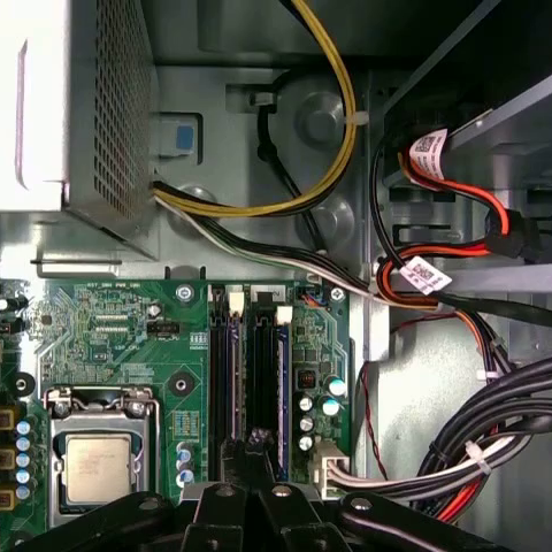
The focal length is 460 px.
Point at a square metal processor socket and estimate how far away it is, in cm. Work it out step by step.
Location: (98, 459)
Opposite edges: (66, 469), (130, 469)
Apparent size = 130 - 66 = 64 px
Real size ≈ 3.0 cm
Distance from the camera = focal length · real size / apparent size = 460 · 3.0 / 64 = 21.6 cm
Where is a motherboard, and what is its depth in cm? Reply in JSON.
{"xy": [16, 405], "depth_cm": 21.4}
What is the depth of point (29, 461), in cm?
21.0
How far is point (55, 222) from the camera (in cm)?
8.9
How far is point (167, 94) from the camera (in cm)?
23.0
